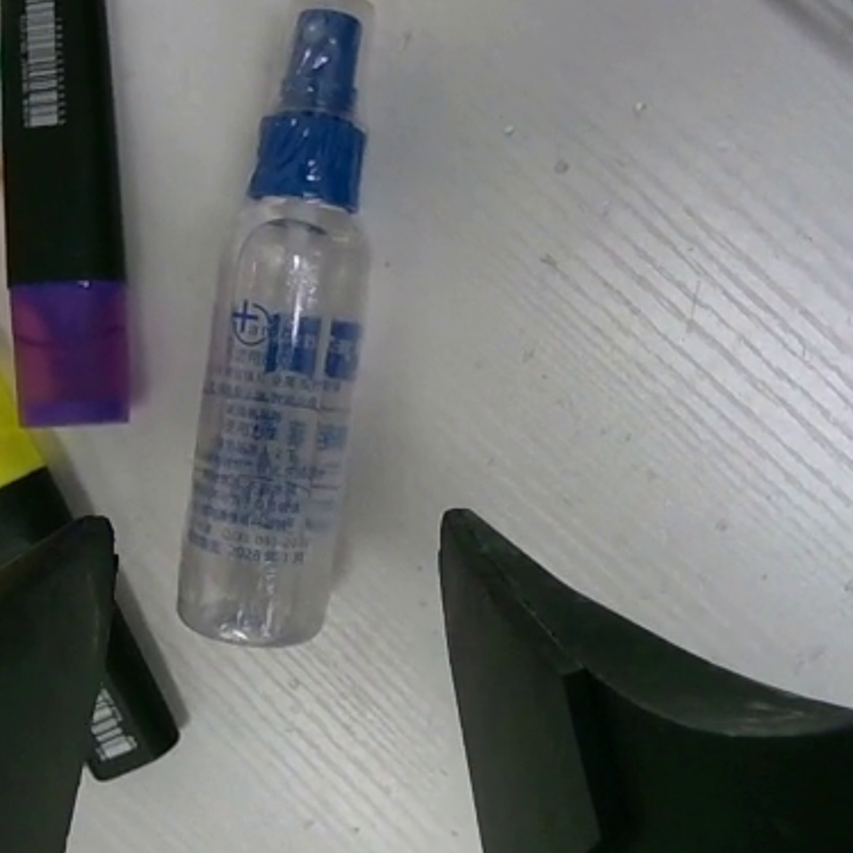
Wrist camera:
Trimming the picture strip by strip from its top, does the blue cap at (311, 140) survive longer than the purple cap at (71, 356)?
no
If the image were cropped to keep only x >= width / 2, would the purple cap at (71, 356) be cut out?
yes
